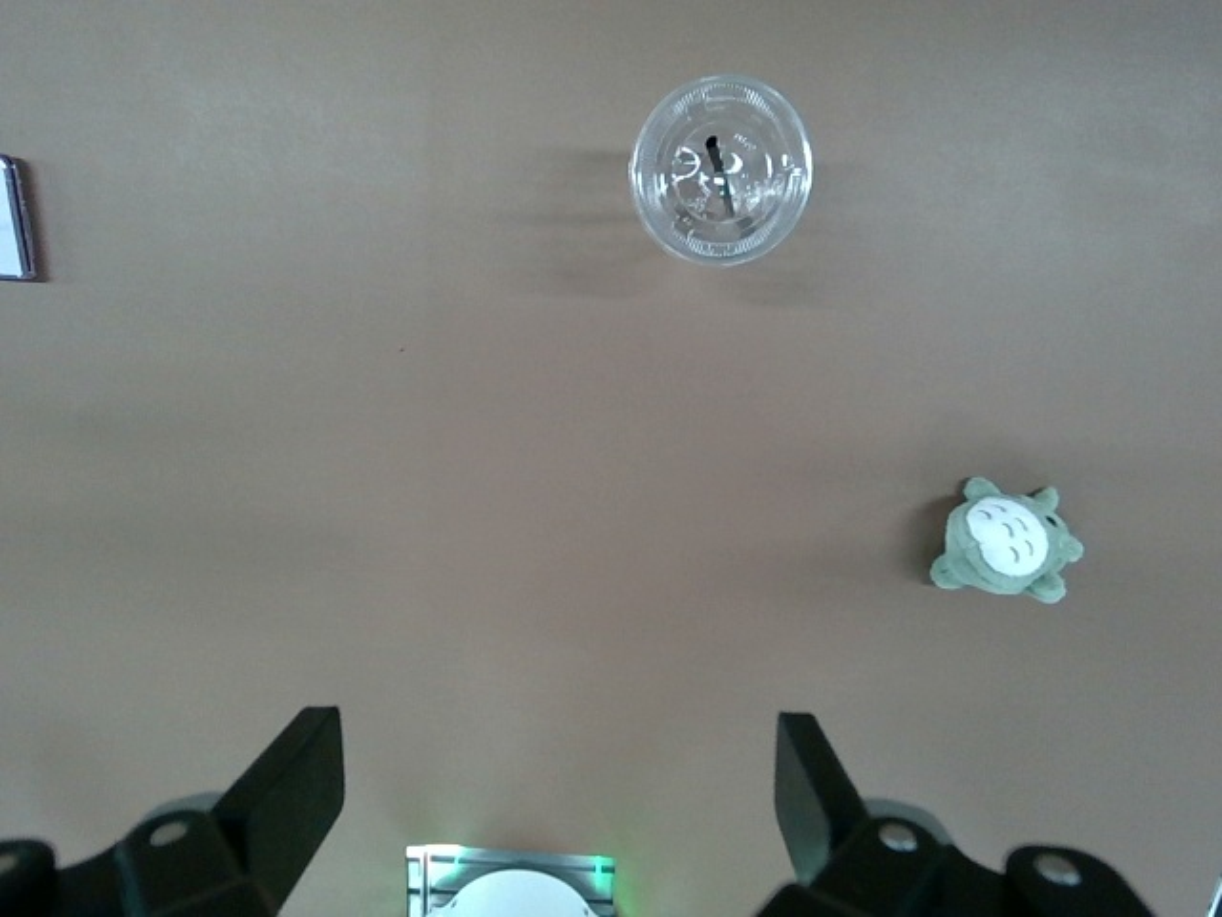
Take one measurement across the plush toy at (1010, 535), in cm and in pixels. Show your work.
True size ≈ 7.3 cm
Edge pixels: (1002, 592), (1016, 496)
Apparent size = sqrt((1016 - 1002)^2 + (592 - 496)^2) = 97 px
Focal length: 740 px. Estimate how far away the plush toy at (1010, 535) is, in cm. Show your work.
Depth = focal length * true size / apparent size = 740 * 7.3 / 97 = 55.7 cm
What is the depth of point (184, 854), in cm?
10.1
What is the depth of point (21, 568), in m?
0.616
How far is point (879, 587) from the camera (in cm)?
61.6
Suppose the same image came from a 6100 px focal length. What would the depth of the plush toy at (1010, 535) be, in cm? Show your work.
Depth = focal length * true size / apparent size = 6100 * 7.3 / 97 = 459.1 cm
